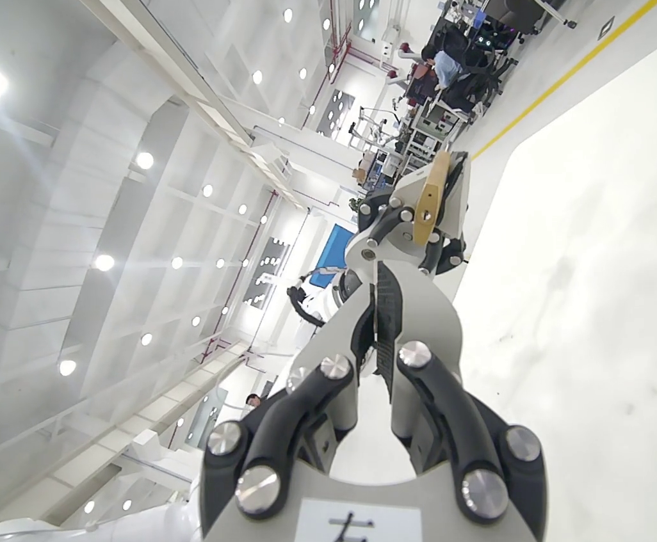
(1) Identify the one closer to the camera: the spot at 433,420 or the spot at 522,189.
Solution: the spot at 433,420
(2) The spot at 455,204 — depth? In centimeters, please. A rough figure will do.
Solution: 18 centimetres
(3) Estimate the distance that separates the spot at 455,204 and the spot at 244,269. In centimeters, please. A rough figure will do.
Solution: 669 centimetres
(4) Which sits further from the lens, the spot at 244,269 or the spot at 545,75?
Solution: the spot at 244,269
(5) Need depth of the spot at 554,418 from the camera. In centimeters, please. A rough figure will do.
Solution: 24 centimetres
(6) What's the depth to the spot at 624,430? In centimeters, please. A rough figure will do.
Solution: 17 centimetres
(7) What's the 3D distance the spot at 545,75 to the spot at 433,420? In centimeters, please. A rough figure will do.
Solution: 328 centimetres
